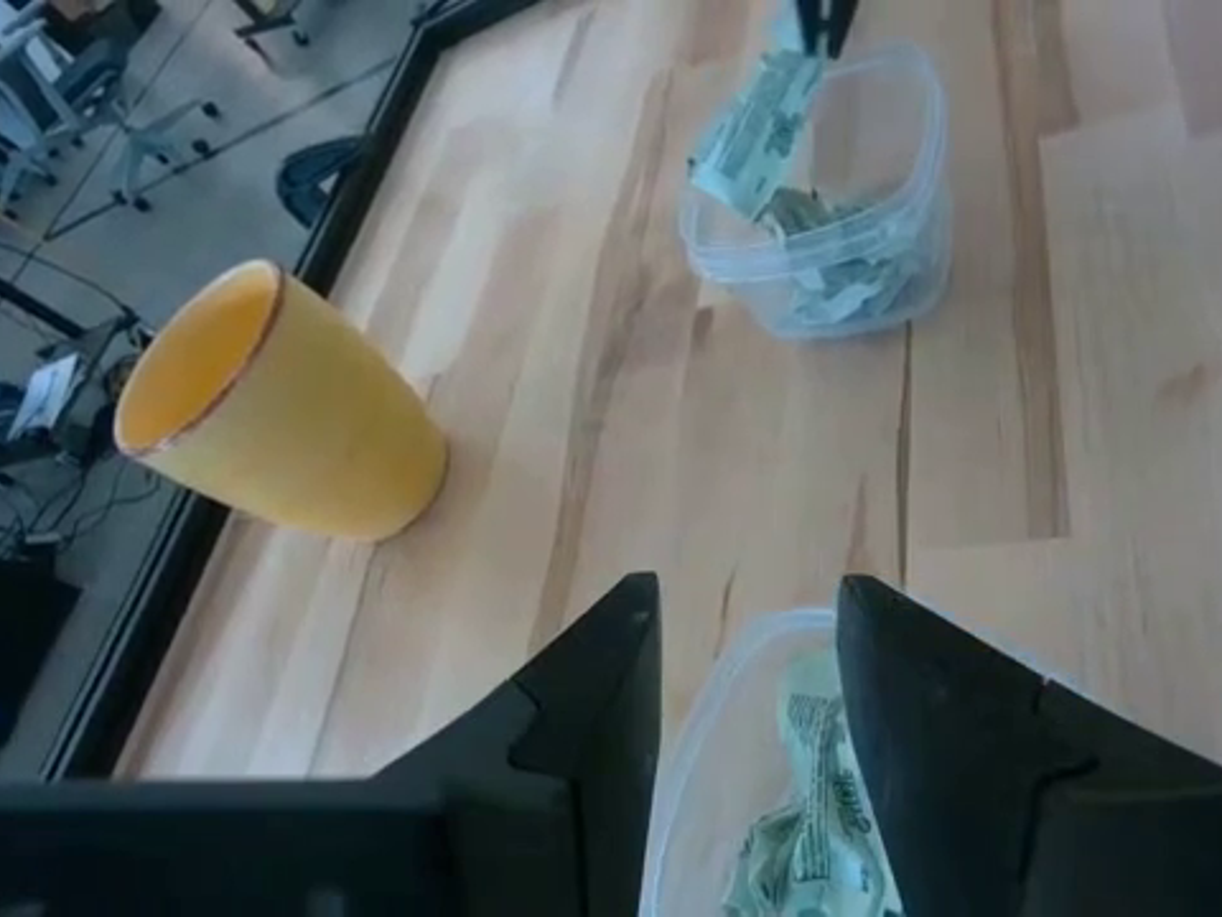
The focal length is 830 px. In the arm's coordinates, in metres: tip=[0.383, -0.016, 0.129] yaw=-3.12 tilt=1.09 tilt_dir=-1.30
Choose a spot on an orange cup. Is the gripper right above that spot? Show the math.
Orange cup: pixel (271, 411)
Going straight down, the gripper lands at: (945, 838)
Offset right in the picture: about -0.183 m
Offset up in the picture: about 0.139 m
Picture right, in the arm's axes = (cos(yaw), sin(yaw)) = (cos(-3.12), sin(-3.12)) = (-1.000, -0.022)
Picture up, in the arm's axes = (-sin(yaw), cos(yaw)) = (0.022, -1.000)
Move = offset right * picture right + offset up * picture up = -0.183 * (-1.000, -0.022) + 0.139 * (0.022, -1.000) = (0.186, -0.135) m
Goal = tip + move = (0.383, -0.016) + (0.186, -0.135) = (0.569, -0.151) m
Length of the move = sqrt(0.186^2 + (-0.135)^2) = 0.230 m
Lined up (within 0.02 m)? 0.230 >= 0.02, so no
